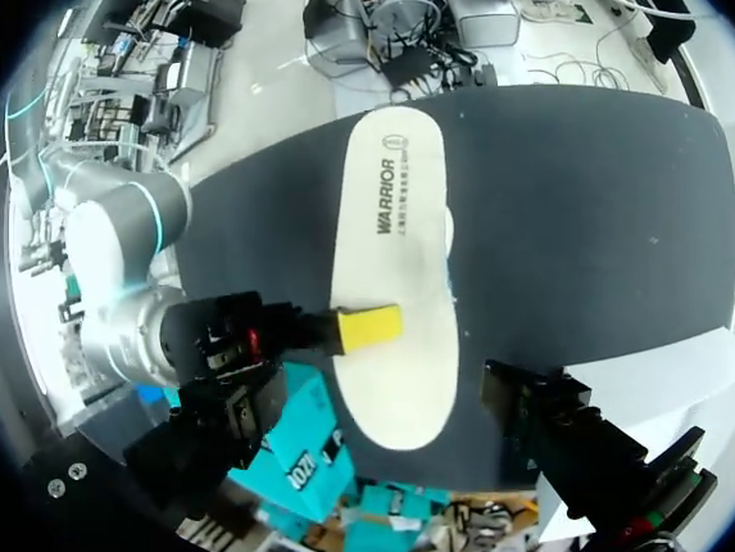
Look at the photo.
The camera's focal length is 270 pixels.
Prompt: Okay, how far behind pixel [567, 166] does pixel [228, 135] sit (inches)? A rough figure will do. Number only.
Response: 44

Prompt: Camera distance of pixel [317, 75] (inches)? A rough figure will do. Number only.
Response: 42

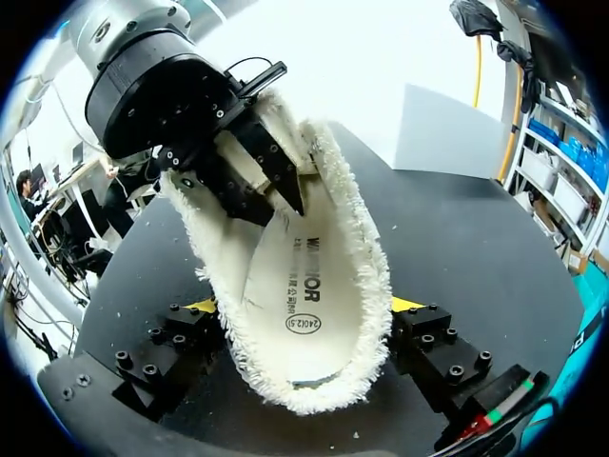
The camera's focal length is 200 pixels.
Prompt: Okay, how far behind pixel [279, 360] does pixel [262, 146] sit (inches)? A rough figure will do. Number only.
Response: 2

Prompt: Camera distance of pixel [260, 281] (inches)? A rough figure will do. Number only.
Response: 5

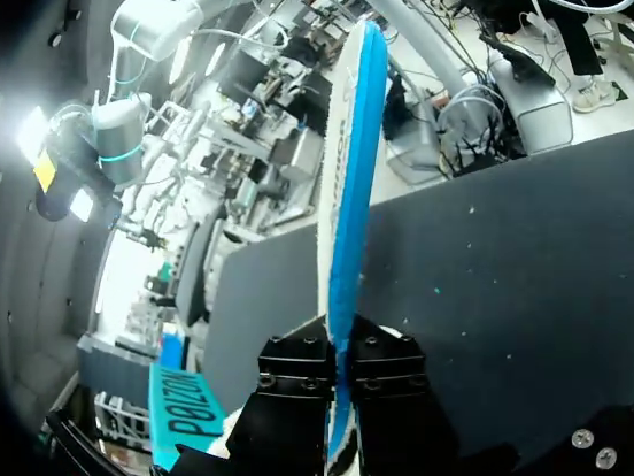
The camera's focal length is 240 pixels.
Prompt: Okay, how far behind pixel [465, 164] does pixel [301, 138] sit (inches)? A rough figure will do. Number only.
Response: 45

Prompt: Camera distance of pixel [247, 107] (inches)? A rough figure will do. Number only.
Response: 83

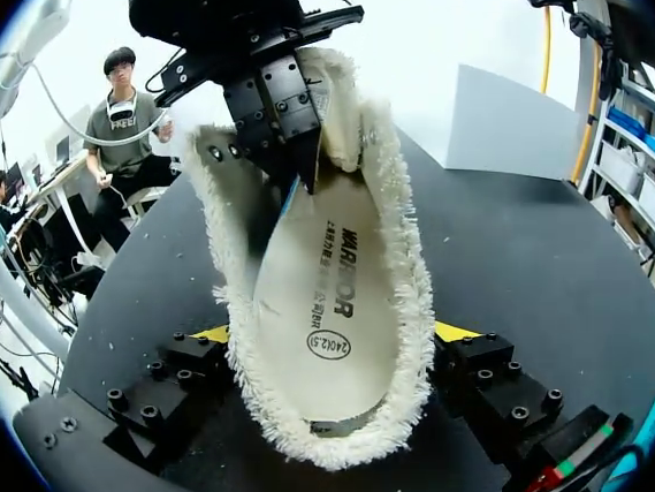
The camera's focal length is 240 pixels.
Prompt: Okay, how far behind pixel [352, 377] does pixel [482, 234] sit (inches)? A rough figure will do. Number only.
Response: 4

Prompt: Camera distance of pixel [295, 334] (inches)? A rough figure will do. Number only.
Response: 4

